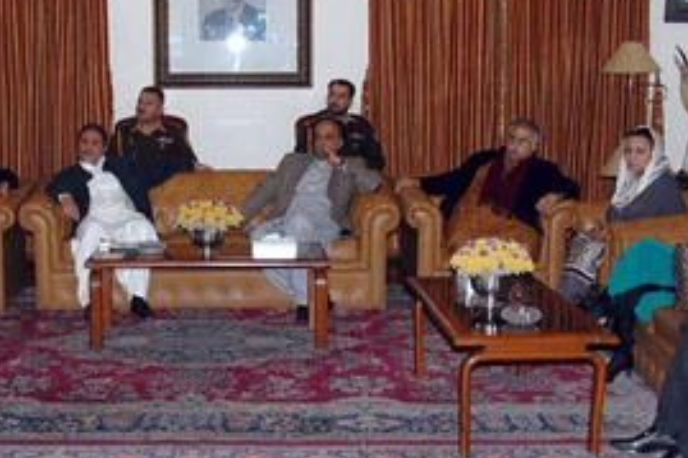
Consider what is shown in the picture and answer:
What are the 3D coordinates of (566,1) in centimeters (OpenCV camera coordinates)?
(169, -173, 936)

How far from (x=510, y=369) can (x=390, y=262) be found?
2.29 m

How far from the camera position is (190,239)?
24.9 ft

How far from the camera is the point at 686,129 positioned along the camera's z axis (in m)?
9.70

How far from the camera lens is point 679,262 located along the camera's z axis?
225 inches

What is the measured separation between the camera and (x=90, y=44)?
918 centimetres

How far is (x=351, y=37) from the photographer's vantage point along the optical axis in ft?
30.9

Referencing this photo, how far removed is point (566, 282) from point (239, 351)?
6.37ft

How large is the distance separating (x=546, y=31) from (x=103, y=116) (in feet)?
11.4

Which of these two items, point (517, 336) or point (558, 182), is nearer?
point (517, 336)

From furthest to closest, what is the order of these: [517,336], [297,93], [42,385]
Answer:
1. [297,93]
2. [42,385]
3. [517,336]

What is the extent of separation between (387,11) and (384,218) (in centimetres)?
225

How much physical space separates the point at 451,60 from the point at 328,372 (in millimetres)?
3724

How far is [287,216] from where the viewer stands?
25.9ft

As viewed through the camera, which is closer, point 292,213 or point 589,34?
point 292,213

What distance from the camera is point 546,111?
950cm

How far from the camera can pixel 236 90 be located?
9.37 metres

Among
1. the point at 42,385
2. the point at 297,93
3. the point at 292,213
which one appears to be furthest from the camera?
the point at 297,93

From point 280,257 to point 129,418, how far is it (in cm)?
158

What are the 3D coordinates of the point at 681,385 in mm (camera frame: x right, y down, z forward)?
(1410, 657, 5126)

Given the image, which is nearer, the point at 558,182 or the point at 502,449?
the point at 502,449

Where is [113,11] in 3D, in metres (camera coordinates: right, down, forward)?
(-1.79, -1.69, 9.25)

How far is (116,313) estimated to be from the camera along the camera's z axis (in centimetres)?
770
